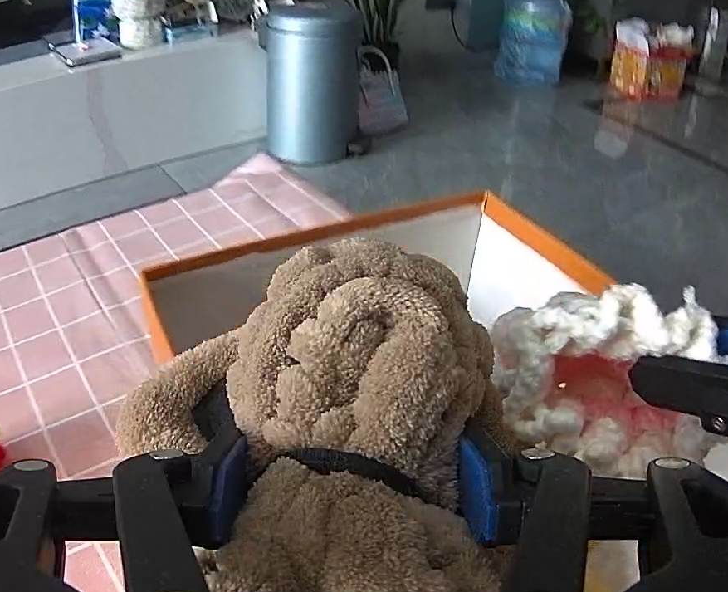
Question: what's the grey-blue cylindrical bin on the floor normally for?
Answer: It's normally used for holding trash.

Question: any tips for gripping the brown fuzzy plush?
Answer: It's soft and will squash, so close the jaws gently until it's held without slipping.

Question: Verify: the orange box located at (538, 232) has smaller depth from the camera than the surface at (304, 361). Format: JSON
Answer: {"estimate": false}

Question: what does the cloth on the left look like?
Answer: It's pink with a grid of white lines.

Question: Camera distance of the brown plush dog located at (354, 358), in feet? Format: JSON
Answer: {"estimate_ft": 0.4}

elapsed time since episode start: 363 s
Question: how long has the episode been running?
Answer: It has been running for 363 s.

